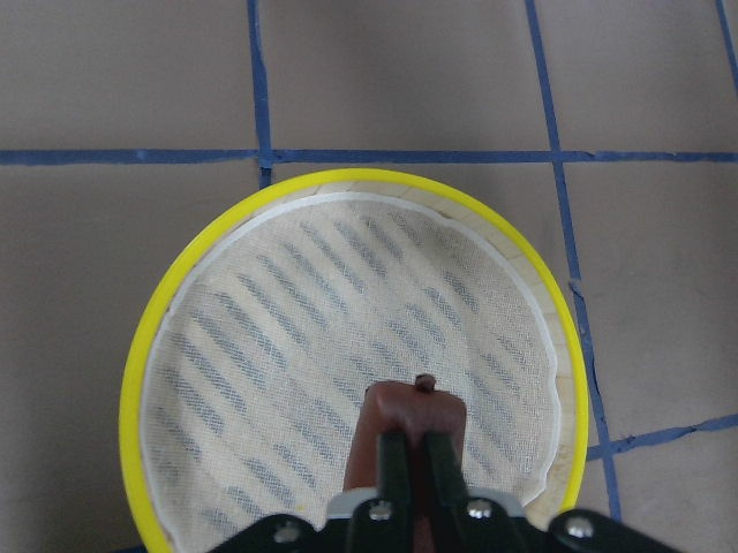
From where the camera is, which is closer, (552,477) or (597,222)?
(552,477)

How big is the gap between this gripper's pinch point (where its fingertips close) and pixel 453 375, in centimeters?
13.3

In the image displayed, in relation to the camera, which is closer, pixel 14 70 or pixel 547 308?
pixel 547 308

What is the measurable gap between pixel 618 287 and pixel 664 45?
25.0cm

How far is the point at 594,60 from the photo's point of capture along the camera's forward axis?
0.477m

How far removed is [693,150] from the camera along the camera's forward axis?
1.632 ft

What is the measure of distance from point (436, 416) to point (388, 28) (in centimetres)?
35.0

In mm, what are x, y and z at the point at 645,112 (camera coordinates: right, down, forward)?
(248, -152, 486)

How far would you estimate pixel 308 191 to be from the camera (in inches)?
10.37

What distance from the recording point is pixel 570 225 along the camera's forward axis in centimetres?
44.0

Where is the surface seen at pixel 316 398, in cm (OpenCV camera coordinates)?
(-2.8, 5.9, 26.6)

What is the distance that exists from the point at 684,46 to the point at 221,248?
50.3 cm

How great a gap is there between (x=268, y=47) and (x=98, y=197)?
15.8 cm

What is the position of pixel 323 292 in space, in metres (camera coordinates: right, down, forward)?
(-0.025, 0.007, 0.275)

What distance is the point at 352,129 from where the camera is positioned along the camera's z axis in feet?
1.289

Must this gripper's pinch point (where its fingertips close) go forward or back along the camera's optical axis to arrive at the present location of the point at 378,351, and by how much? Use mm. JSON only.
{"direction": "forward", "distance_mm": 120}

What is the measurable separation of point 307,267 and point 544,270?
0.410ft

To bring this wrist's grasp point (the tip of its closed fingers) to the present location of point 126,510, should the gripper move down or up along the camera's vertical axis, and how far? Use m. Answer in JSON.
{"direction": "down", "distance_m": 0.077}

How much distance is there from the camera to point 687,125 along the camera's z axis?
500 mm

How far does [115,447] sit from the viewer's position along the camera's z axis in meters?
0.313

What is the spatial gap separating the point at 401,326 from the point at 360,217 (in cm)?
6.2

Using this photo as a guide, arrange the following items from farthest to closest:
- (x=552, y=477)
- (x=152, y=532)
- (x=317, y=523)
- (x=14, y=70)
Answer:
(x=14, y=70), (x=552, y=477), (x=317, y=523), (x=152, y=532)

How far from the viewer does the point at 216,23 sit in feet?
1.225

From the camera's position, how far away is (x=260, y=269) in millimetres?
264

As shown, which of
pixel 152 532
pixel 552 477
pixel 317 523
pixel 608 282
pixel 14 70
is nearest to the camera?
pixel 152 532

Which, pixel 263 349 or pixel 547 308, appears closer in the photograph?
pixel 263 349

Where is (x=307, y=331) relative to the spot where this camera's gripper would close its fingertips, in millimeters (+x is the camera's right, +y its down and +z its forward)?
(-45, -31, 109)
